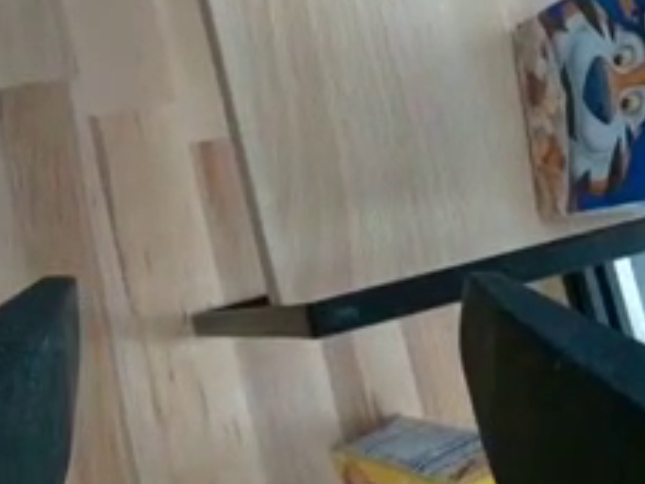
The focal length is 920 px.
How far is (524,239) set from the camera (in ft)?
1.128

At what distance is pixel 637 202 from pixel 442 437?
0.515ft

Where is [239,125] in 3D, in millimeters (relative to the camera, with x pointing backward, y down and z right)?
(-311, -40, -29)

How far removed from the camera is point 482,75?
0.344 m

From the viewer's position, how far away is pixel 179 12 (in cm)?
45.9

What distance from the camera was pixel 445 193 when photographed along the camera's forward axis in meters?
0.335

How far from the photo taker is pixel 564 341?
90 mm

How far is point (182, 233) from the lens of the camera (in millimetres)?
450

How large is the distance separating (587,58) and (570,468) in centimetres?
24.5

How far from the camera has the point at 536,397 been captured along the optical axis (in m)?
0.092

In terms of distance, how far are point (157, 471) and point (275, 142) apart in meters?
0.197

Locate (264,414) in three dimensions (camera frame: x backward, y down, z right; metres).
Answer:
(-0.457, 0.083, -0.030)

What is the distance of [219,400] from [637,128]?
242 mm

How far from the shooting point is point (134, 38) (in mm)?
449

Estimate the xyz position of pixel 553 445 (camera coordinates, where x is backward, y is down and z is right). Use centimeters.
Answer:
(-8.9, 1.8, 2.0)

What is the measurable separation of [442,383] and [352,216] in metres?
0.193

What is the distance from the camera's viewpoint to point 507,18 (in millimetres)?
350

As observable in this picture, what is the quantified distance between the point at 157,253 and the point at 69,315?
352 millimetres
